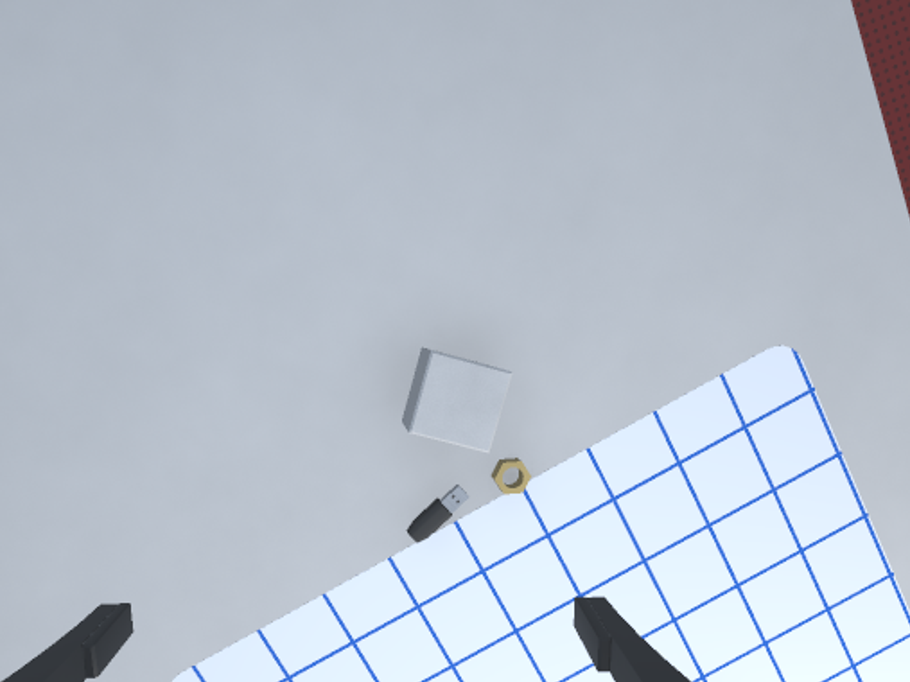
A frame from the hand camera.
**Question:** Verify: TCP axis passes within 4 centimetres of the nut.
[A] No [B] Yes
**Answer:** [A] No

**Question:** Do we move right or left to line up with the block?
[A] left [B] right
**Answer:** [B] right

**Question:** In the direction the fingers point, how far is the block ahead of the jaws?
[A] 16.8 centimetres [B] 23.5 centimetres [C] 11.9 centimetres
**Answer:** [A] 16.8 centimetres

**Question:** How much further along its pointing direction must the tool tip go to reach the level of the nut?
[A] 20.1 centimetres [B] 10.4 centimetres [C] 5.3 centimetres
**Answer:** [A] 20.1 centimetres

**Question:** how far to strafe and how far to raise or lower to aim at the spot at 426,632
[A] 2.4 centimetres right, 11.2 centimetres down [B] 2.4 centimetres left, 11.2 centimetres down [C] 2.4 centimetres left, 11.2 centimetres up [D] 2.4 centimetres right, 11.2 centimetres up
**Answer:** [A] 2.4 centimetres right, 11.2 centimetres down

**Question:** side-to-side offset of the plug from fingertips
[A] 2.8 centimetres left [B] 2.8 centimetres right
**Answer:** [B] 2.8 centimetres right

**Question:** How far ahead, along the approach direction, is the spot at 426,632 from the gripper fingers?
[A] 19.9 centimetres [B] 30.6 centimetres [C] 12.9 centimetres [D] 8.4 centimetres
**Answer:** [A] 19.9 centimetres

